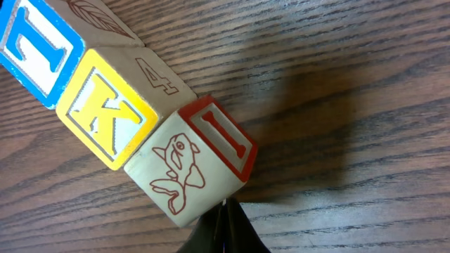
- Estimate the left/right move needed to align the gripper with the blue block. Report lengths in centimeters.
- left by 5.5 cm
- In the eye-in-hand camera, how far vertically is the blue block from the gripper's approach line in centimeters?
- up by 6.4 cm
